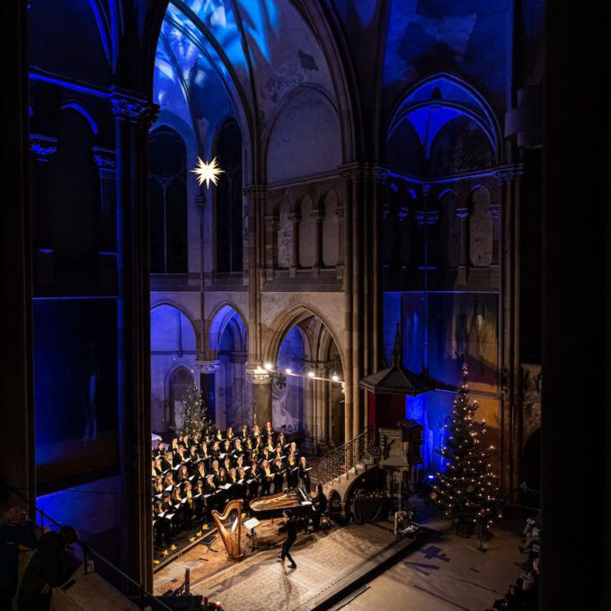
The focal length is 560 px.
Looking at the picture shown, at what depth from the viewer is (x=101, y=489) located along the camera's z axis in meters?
10.7

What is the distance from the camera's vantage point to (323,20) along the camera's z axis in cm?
1597

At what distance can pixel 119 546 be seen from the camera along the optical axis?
1087 cm

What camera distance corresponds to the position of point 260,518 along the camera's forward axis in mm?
15031

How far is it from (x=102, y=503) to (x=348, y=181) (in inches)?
440

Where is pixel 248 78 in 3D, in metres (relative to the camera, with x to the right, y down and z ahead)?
(-2.00, -7.96, 19.75)

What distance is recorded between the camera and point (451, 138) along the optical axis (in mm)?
19453

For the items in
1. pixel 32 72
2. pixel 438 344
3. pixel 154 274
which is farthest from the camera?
pixel 154 274

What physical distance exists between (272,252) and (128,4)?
10.5 m

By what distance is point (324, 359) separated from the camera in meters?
23.5

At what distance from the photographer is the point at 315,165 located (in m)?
18.6

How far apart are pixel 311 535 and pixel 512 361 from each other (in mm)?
7700

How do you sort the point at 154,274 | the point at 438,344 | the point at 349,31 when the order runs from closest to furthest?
the point at 349,31
the point at 438,344
the point at 154,274

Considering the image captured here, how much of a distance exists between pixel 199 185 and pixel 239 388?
9.00 m

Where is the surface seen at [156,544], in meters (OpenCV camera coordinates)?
(-3.65, 5.86, 13.82)

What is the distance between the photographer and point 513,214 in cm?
1702

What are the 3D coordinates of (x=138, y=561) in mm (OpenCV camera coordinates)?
(-3191, 4895, 10781)

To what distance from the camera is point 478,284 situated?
18703 millimetres

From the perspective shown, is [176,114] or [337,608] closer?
[337,608]

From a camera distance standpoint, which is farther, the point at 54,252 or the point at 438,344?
the point at 438,344

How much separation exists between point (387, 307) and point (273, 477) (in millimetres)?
6589

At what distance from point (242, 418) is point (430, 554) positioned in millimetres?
12434

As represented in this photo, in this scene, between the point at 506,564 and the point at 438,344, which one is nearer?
the point at 506,564
